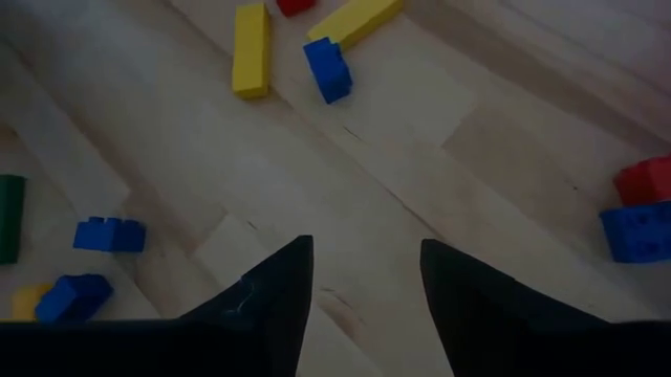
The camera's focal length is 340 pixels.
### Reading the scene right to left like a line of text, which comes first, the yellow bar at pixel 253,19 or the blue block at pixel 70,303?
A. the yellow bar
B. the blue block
A. the yellow bar

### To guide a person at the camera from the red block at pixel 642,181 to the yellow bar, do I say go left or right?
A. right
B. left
B. left

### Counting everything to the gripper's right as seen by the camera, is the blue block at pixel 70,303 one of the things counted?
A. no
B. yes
A. no

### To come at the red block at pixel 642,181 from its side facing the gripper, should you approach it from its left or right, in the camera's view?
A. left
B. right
A. left

